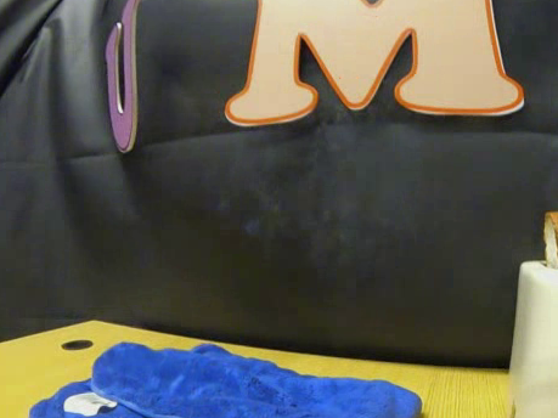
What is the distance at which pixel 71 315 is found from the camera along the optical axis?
76.1cm

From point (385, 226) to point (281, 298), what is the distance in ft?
0.619

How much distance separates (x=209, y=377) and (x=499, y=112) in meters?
0.462

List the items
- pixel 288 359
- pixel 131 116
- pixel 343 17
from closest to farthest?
pixel 343 17
pixel 288 359
pixel 131 116

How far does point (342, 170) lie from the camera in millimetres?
474

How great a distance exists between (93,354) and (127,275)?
16.5 centimetres

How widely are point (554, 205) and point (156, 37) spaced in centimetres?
69.9

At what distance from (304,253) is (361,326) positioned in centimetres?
13.5

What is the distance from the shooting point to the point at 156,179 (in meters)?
0.598

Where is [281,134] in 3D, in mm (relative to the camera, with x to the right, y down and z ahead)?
(-1, -111, 503)

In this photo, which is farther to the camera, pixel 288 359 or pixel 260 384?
pixel 288 359

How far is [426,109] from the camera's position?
426 mm

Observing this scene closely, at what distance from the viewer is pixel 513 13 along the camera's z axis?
38.6 cm

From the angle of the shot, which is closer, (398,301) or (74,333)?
(398,301)

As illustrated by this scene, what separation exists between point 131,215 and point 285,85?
33.7cm

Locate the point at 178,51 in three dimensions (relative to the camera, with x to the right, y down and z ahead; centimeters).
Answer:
(-18.6, -30.1, 59.0)

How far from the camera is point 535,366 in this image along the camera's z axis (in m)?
0.193

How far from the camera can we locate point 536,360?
0.193 metres

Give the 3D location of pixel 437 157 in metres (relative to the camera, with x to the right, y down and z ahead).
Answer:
(0.179, -0.074, 0.424)

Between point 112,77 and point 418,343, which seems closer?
point 418,343

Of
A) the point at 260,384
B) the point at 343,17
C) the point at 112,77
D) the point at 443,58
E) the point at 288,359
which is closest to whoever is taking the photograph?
the point at 260,384

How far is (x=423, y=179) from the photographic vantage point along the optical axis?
43.2 cm

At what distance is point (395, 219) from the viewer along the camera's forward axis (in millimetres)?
449
